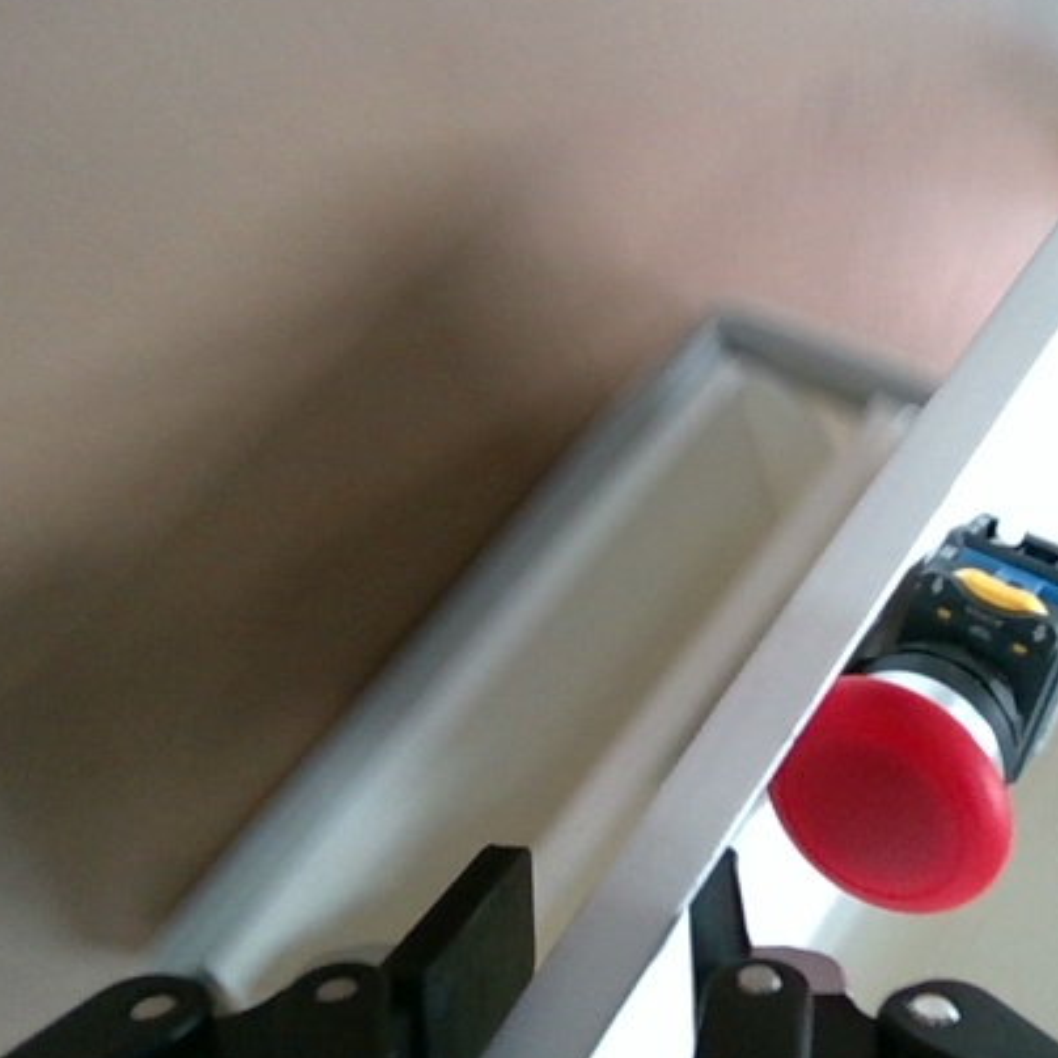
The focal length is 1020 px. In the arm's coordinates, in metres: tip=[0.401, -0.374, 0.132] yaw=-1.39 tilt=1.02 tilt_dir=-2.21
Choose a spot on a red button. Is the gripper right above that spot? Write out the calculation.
Red button: pixel (886, 794)
Going straight down, the gripper lands at: (164, 516)
Gap right in the image ≈ 0.043 m
Gap up in the image ≈ 0.004 m
Image right, in the arm's axes = (cos(yaw), sin(yaw)) = (cos(-1.39), sin(-1.39)) = (0.180, -0.984)
Image up, in the arm's axes = (-sin(yaw), cos(yaw)) = (0.984, 0.180)
Move = gap right × image right + gap up × image up = 0.043 × (0.180, -0.984) + 0.004 × (0.984, 0.180) = (0.012, -0.042) m
New position = tip + move = (0.401, -0.374) + (0.012, -0.042) = (0.413, -0.416) m
Distance to move = √(0.012² + (-0.042)²) = 0.044 m
Lined up (within 0.02 m)? 0.044 ≥ 0.02, so no
